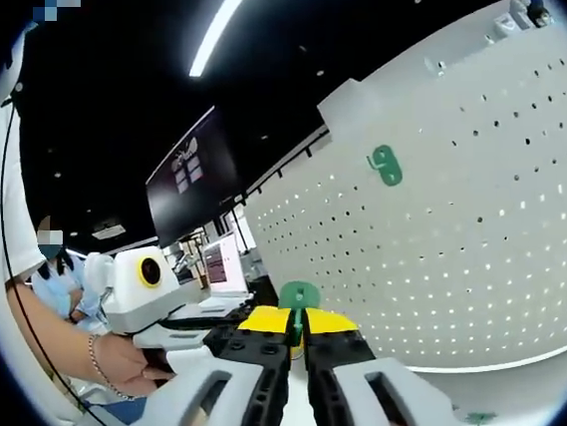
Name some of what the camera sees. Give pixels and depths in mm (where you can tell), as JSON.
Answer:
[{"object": "monitor", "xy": [224, 264], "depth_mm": 798}, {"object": "mounted green hook plate", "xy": [384, 165], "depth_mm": 206}, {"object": "small green mounting plate", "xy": [299, 295], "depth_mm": 118}, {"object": "dark screen", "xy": [187, 180], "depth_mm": 733}, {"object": "pegboard", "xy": [481, 234]}]

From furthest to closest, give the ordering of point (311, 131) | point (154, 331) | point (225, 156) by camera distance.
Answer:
point (311, 131) > point (225, 156) > point (154, 331)

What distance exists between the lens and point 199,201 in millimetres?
709

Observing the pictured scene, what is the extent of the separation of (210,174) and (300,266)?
1.520 feet

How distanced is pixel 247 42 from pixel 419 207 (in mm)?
2460

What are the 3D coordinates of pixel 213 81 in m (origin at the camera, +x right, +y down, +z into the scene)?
(-0.872, -1.596, 2.111)

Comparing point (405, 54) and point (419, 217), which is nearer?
point (419, 217)

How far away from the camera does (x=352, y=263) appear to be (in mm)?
275

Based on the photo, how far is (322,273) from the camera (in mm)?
329

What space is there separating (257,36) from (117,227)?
558.3cm

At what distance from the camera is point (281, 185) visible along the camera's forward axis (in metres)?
0.348

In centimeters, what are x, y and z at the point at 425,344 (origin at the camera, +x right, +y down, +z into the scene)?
(19.5, 18.5, 20.0)

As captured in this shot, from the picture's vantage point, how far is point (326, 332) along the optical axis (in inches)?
3.25

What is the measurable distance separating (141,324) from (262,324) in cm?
11.0

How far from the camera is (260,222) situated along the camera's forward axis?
16.99 inches

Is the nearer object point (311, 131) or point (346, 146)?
point (346, 146)

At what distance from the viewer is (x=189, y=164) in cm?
72.1

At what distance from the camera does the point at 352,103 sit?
249.8 cm
